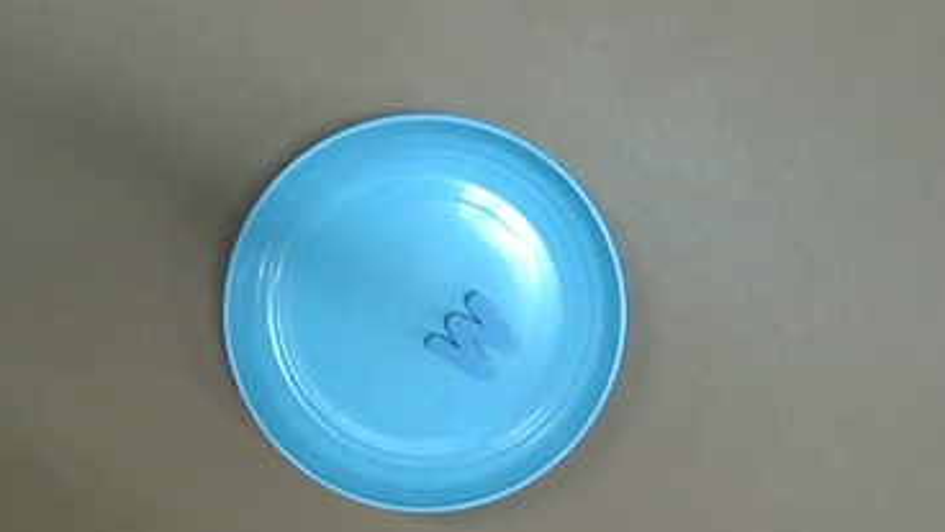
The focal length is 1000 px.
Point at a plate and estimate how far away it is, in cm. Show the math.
Location: (288, 353)
Edge pixels: (283, 171), (566, 455)
Apparent size = √((566 − 283)² + (455 − 171)²) = 401 px
True size ≈ 19.8 cm
Depth = focal length × true size / apparent size = 1000 × 19.8 / 401 = 49.4 cm
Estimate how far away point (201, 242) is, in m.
0.506
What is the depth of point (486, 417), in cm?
50.9
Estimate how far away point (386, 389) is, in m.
0.507
